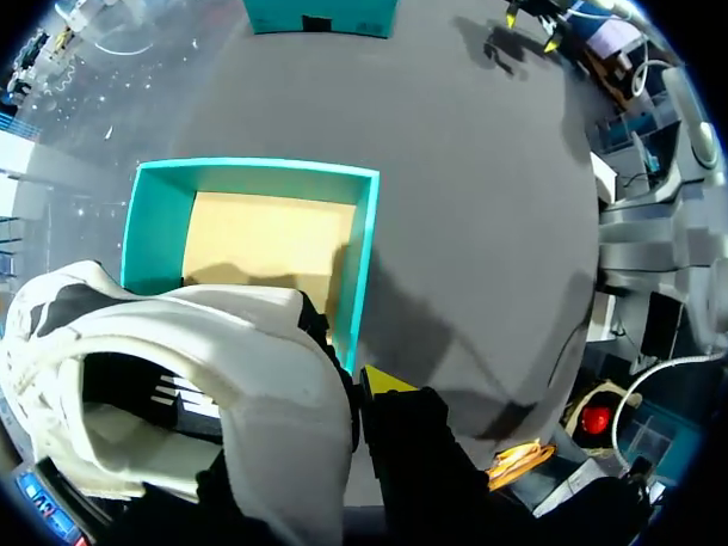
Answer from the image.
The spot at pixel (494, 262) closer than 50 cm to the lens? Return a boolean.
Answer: true
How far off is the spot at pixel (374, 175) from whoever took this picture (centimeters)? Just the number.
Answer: 23.4
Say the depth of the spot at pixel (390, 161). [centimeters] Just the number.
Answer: 37.3
